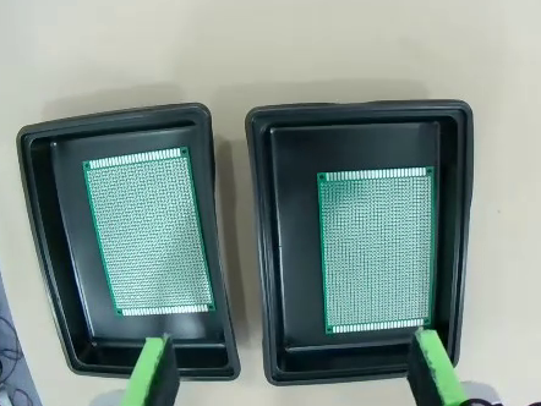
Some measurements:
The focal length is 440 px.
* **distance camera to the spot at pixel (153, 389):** 11.8 centimeters
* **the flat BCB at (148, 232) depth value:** 30.4 centimeters
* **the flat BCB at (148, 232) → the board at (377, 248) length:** 16.1 centimeters
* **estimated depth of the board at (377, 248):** 30.0 centimeters
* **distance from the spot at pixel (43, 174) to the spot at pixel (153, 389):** 22.1 centimeters
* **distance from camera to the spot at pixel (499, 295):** 30.6 centimeters
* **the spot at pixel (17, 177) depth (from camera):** 30.3 centimeters
